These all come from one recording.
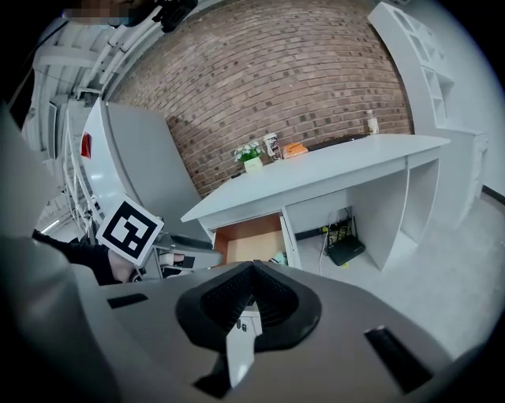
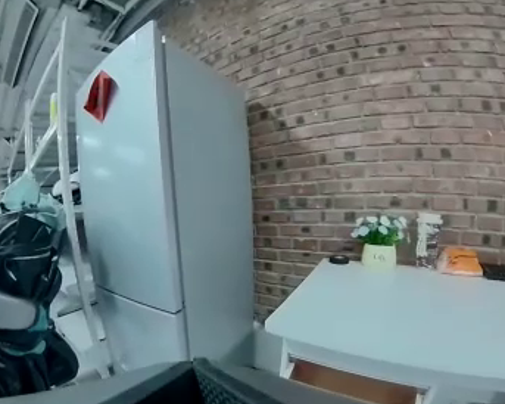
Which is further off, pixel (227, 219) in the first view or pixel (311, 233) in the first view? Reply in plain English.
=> Pixel (311, 233) in the first view is the farther one.
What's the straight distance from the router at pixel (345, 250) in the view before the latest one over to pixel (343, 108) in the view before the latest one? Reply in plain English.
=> ~39.6in
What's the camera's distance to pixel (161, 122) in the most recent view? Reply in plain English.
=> I'd say 20.9in.
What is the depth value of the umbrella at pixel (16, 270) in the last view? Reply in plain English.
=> Roughly 4.1in from the viewpoint.
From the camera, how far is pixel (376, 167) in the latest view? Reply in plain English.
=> About 32.9in from the camera.
